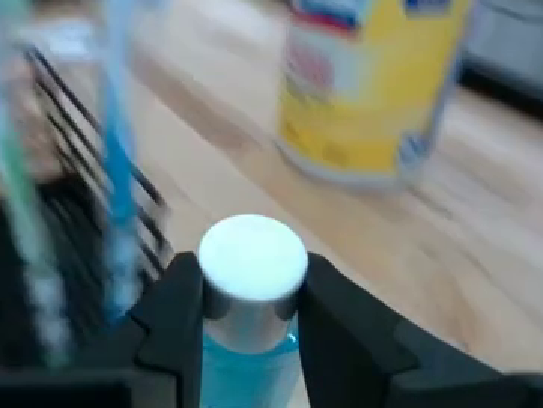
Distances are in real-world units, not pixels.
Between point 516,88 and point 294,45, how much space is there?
22.3cm

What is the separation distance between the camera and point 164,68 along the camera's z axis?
0.44m

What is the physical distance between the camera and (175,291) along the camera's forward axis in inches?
3.31

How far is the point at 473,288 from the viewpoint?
283mm

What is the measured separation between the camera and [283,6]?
0.57 metres

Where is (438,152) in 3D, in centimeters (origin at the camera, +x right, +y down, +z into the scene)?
(11.9, -3.8, 37.4)

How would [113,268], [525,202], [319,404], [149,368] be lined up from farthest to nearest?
[525,202]
[113,268]
[319,404]
[149,368]

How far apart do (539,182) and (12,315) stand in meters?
0.34

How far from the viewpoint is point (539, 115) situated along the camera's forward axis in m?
0.42

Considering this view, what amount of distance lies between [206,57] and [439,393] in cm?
44.7

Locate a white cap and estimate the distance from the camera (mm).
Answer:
(251, 258), 101 mm

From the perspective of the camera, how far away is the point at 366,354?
6.9 cm

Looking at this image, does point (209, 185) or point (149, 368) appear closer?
point (149, 368)

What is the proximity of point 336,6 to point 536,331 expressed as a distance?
7.62 inches

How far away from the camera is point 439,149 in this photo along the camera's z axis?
1.234ft

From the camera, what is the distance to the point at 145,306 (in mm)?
77

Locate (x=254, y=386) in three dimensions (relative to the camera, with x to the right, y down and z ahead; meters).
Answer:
(-0.004, 0.043, 0.117)

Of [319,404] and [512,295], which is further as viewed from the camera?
[512,295]
